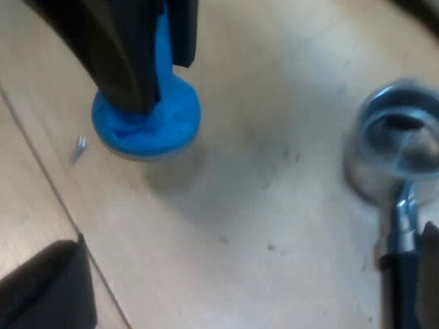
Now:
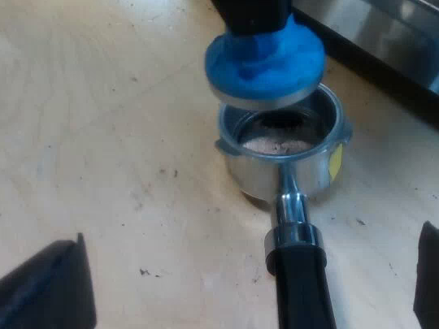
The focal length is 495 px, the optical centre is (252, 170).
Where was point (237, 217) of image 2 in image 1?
[350, 208]
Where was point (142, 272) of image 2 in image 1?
[270, 248]
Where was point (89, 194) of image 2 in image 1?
[222, 167]
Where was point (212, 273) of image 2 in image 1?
[327, 257]
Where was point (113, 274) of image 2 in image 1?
[245, 245]
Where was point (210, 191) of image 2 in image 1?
[327, 180]
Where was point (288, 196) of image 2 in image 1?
[403, 203]
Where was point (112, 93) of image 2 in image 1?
[239, 63]
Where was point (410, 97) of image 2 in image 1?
out of view
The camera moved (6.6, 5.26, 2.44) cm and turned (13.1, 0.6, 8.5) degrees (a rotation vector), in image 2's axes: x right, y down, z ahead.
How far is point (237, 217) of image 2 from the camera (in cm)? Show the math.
Match in image 1: (350, 208)
Lens distortion: small
Corrected for the turn = (350, 208) rotated by (-13.1, -0.6, -8.5) degrees = (362, 310)
Shift in x = 362 - 237 = 125 px
Pixels from centre = 362 - 252 = 110 px
Depth = (focal length * move right - pixels from centre * move ahead) / shift = (495 * 6.6 - 110 * 2.44) / 125 = (3267 - 268.4) / 125 = 2998.6 / 125 = 24.0 cm
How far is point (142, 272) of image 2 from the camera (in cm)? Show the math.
Match in image 1: (270, 248)
Lens distortion: small
Corrected for the turn = (270, 248) rotated by (-13.1, -0.6, -8.5) degrees = (287, 367)
Shift in x = 287 - 142 = 145 px
Pixels from centre = 287 - 252 = 35 px
Depth = (focal length * move right - pixels from centre * move ahead) / shift = (495 * 6.6 - 35 * 2.44) / 145 = (3267 - 85.4) / 145 = 3181.6 / 145 = 21.9 cm
